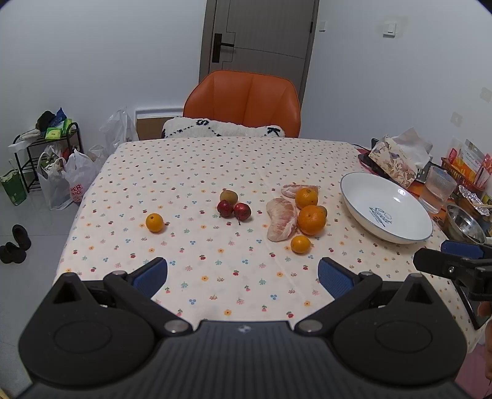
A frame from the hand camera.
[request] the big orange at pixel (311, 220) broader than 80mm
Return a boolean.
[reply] false
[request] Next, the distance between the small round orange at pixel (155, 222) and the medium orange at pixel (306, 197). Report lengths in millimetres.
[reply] approximately 233mm
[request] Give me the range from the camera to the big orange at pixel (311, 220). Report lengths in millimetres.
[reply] approximately 312mm
